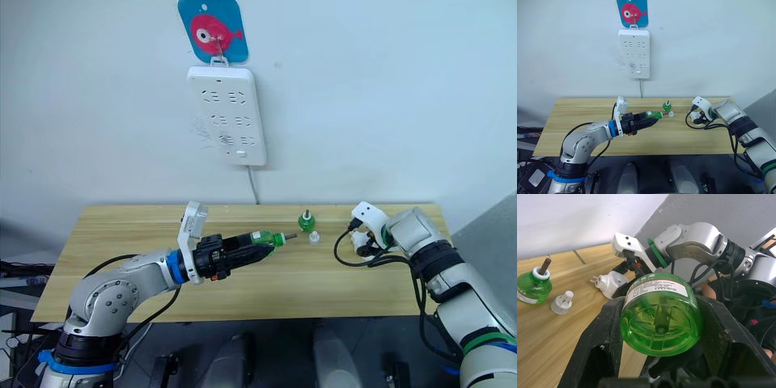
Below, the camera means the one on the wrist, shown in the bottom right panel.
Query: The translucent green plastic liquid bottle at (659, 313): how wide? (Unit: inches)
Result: 1.6 in
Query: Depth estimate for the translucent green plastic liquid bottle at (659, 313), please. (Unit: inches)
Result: 3.1 in
